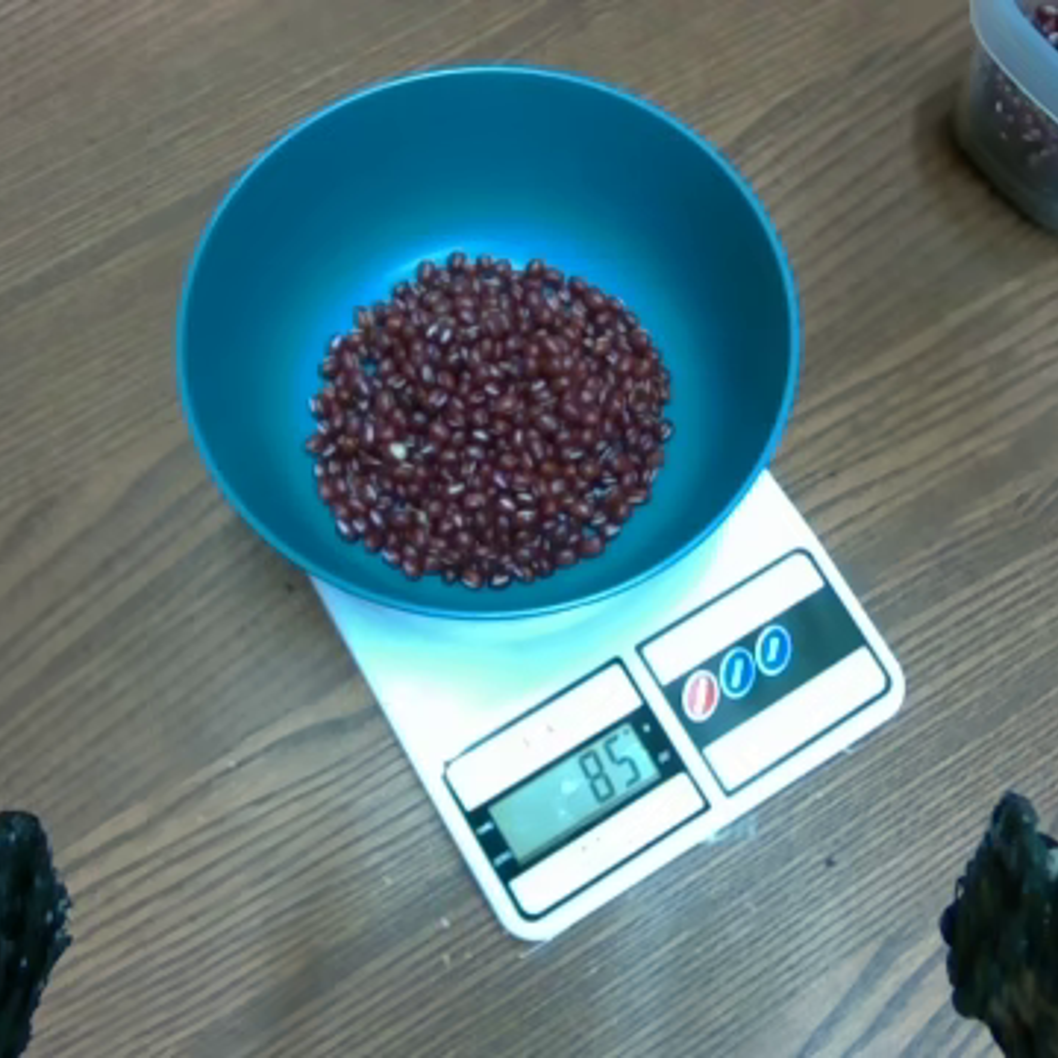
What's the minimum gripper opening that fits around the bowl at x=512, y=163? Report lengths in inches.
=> 6.6
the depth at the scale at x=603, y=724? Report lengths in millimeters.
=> 308
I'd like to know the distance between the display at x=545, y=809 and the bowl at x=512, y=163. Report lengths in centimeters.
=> 20.8
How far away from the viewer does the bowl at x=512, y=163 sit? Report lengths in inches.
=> 12.2
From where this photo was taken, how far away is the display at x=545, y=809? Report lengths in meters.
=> 0.301
